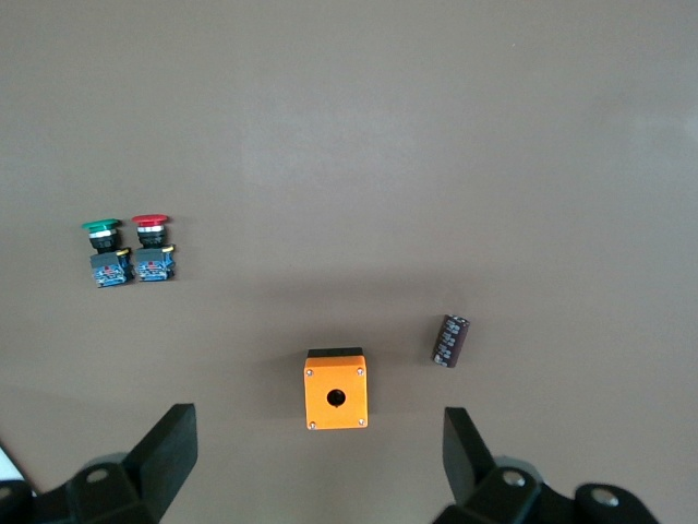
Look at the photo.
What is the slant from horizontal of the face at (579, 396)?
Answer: About 0°.
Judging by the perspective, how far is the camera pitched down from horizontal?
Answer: About 81°.
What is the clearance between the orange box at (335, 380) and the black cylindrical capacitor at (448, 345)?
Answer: About 91 mm.
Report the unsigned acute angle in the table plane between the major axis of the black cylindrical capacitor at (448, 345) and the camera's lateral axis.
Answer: About 72°.
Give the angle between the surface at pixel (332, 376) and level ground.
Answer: About 3°.
